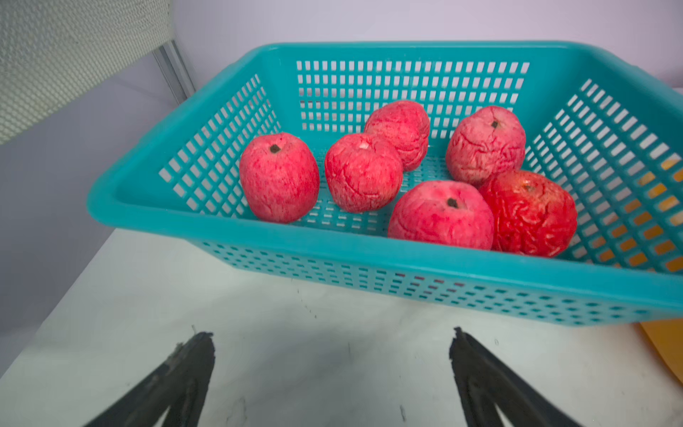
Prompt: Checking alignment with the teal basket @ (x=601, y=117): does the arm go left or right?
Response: right

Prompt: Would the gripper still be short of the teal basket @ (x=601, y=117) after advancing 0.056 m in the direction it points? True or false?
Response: True.

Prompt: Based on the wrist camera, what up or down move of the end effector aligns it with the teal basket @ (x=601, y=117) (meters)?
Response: up by 0.063

